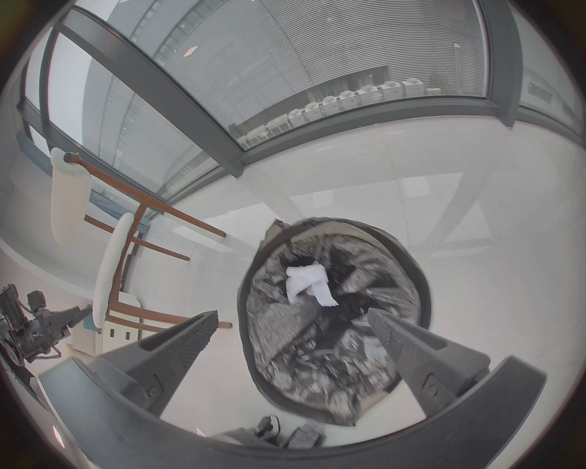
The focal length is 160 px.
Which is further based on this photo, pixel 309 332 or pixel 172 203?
pixel 172 203

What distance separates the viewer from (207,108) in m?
0.628

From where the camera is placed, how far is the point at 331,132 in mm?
637

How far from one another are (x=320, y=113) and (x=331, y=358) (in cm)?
86.2

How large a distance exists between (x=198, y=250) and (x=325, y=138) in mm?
885

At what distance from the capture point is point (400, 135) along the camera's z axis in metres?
0.469

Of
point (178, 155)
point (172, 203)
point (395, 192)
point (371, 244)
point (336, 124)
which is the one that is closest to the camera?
point (371, 244)

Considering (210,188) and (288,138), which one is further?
(210,188)

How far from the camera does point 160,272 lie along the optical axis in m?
1.019

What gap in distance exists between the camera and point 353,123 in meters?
0.574

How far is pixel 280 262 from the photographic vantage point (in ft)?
0.737

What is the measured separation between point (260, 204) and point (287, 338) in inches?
23.55

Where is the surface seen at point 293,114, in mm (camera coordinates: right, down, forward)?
(8, -589, 659)

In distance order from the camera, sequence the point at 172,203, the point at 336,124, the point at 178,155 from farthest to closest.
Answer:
the point at 172,203 > the point at 178,155 > the point at 336,124

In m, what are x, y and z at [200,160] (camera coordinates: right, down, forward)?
(-0.633, -0.516, 0.945)

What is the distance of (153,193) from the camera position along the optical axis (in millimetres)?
1354

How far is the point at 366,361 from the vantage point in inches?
4.97

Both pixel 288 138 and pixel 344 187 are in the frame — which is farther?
pixel 288 138

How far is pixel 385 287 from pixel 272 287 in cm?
14.7

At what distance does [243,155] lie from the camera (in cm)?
87.3

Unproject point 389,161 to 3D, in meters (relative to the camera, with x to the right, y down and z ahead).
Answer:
(0.333, -0.252, 0.457)

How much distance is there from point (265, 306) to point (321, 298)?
0.076 m

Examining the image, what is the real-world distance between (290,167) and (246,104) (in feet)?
1.312
